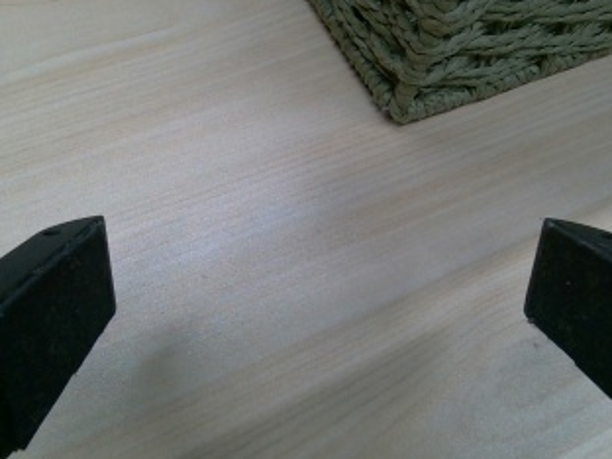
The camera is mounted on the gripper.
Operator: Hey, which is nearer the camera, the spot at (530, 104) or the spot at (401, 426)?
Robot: That would be the spot at (401, 426).
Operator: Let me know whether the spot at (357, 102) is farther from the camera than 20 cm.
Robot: No.
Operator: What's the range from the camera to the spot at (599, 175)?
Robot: The spot at (599, 175) sits about 14.5 cm away.
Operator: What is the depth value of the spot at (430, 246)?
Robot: Depth: 12.8 cm.
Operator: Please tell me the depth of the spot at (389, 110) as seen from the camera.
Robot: 14.3 cm or so.
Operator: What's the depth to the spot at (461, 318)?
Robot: 11.9 cm from the camera.
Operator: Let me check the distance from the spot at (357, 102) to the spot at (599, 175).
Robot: Somewhere around 8.4 cm.
